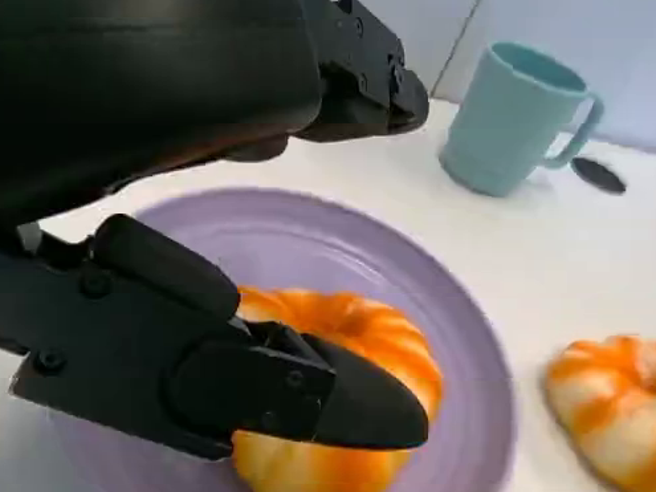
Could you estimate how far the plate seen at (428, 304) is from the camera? ~28.6 cm.
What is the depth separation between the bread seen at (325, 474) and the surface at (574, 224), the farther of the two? ~24.5 cm.
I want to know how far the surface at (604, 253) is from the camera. ~39.6 cm.
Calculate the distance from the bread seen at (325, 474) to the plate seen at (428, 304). ~13.5 cm.
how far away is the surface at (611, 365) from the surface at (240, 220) ~20.8 cm.
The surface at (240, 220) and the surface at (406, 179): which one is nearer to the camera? The surface at (240, 220).
